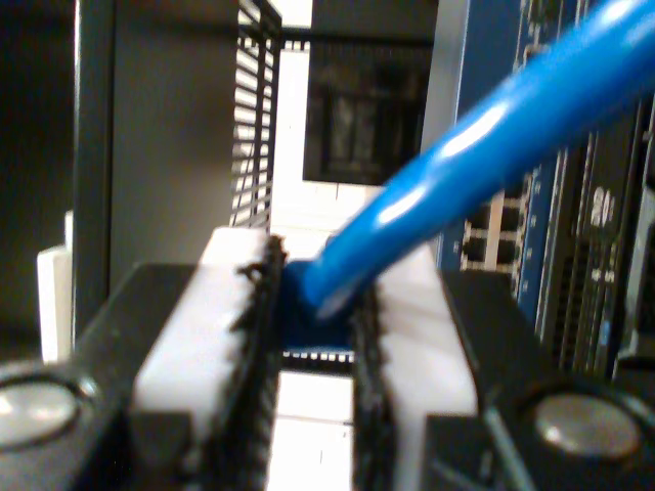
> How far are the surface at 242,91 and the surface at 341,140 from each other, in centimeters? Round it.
235cm.
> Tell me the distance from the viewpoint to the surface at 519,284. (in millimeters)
270mm.
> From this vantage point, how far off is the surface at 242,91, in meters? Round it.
0.51m.
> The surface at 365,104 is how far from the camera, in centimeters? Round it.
281cm.
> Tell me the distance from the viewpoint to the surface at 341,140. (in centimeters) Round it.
283cm.
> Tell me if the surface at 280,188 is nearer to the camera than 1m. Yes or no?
No.
